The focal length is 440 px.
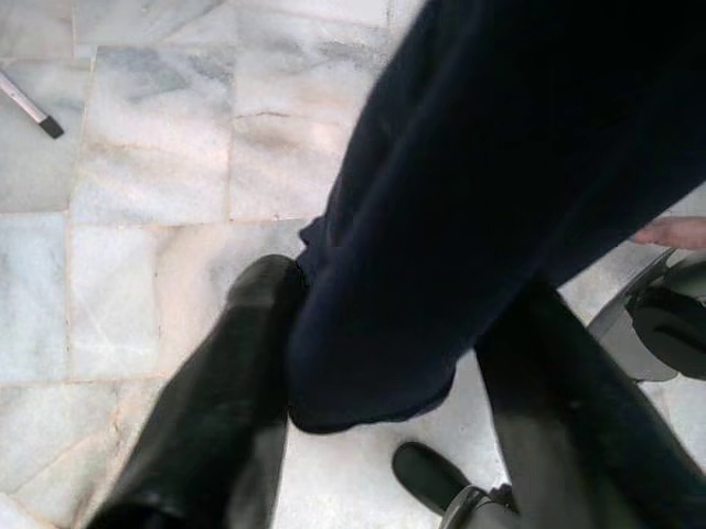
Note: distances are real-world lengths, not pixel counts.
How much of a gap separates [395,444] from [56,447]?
1.627 feet

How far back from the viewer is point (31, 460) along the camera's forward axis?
2.102 ft

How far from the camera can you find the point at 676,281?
0.335m

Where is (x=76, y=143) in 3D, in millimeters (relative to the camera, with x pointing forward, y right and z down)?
(770, -488, -219)

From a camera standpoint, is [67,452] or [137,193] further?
[137,193]

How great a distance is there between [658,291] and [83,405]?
0.741 metres

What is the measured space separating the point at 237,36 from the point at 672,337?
0.830 metres

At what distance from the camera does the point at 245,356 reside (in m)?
0.062

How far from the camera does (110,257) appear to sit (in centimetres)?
71.8

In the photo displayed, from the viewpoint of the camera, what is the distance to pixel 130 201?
74.3cm

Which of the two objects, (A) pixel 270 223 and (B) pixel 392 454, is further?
(A) pixel 270 223

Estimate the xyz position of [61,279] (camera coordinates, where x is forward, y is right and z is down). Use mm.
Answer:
(709, -474, 18)

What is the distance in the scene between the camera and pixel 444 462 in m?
0.610

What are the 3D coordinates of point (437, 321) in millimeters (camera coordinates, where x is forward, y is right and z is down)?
(62, 11, 7)

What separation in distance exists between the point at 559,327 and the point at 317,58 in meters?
0.848

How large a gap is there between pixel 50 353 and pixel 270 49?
0.639 meters

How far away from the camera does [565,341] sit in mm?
67

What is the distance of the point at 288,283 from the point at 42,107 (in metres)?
0.942

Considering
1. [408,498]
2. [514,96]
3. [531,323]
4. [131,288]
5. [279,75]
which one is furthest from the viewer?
[279,75]

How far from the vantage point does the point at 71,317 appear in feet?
2.275

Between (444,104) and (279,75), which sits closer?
(444,104)

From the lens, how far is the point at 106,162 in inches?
29.96

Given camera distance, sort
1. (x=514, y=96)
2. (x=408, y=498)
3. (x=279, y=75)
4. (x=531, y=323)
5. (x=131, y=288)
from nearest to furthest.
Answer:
(x=514, y=96) < (x=531, y=323) < (x=408, y=498) < (x=131, y=288) < (x=279, y=75)
